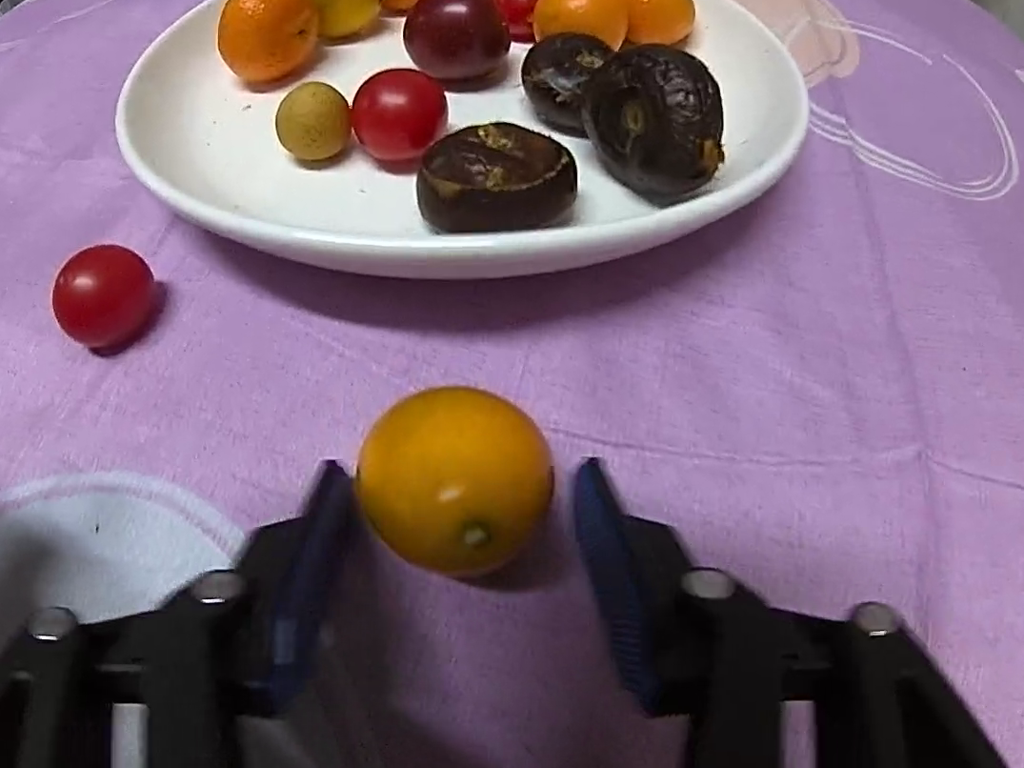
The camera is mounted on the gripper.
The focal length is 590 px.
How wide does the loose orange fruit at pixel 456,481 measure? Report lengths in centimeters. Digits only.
3.5
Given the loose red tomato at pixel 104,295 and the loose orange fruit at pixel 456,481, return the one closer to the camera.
loose orange fruit
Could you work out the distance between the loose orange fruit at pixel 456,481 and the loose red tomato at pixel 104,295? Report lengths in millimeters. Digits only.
111
